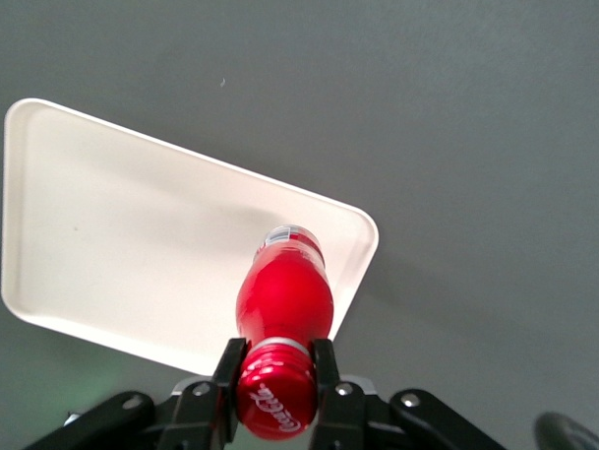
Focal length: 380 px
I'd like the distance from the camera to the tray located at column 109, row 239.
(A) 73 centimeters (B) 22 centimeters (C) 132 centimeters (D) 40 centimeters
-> D
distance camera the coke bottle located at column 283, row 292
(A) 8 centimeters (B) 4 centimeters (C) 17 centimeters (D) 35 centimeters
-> C
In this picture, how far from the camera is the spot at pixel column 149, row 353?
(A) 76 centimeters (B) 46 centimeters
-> B
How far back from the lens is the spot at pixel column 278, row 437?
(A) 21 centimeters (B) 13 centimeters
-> B
